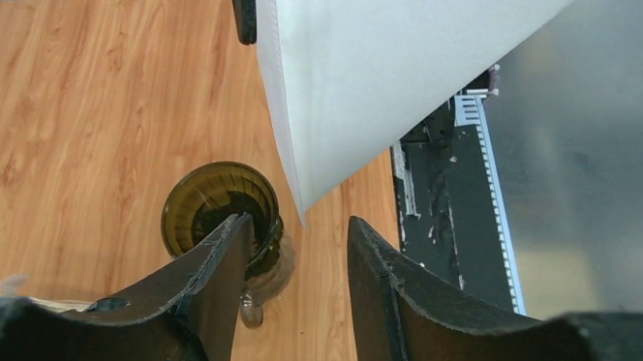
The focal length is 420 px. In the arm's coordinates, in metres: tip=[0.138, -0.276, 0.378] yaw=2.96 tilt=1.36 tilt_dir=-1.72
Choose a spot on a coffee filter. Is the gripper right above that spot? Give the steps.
Coffee filter: pixel (403, 45)
Going straight down, the gripper lands at: (337, 335)
Gap right in the picture ≈ 0.034 m
Gap up in the picture ≈ 0.018 m
Picture right, in the arm's axes = (cos(yaw), sin(yaw)) = (cos(2.96), sin(2.96)) = (-0.984, 0.181)
Picture up, in the arm's axes = (-sin(yaw), cos(yaw)) = (-0.181, -0.984)
Move = gap right · picture right + gap up · picture up = 0.034 · (-0.984, 0.181) + 0.018 · (-0.181, -0.984) = (-0.037, -0.012) m
New position = tip + move = (0.138, -0.276) + (-0.037, -0.012) = (0.101, -0.288) m
Distance to move = √((-0.037)² + (-0.012)²) = 0.039 m
Lined up (within 0.02 m)? 0.039 ≥ 0.02, so no
